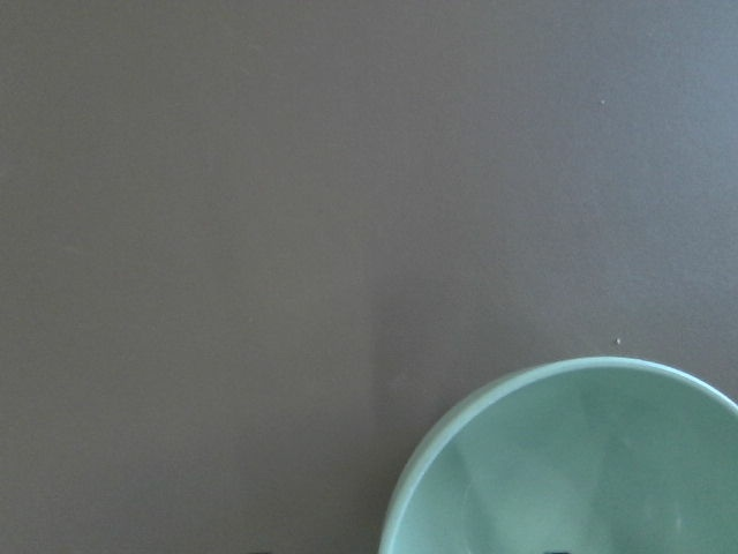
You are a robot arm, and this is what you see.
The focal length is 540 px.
Question: Checking: how far is the point at (329, 191) from my camera right now in inches?
Answer: 8.2 inches

Question: What distance separates the point at (67, 315) from the camera in inches?
Answer: 7.7 inches

Question: Compute the depth of the point at (268, 126) in camera coordinates. Measure in inches.
Answer: 8.1 inches

Question: What's the camera depth reading for the point at (491, 343) in inches?
Answer: 8.4 inches

Question: How much is the distance from the point at (279, 504) to the point at (268, 126) in inches?
Answer: 5.6 inches

Question: How far from the camera would you say the point at (80, 271) is in inches?
Answer: 7.7 inches

Question: The point at (279, 504) — depth in inches?
Answer: 7.9 inches

Question: What's the distance to the point at (117, 137) from the camera position in inches?
Answer: 7.8 inches

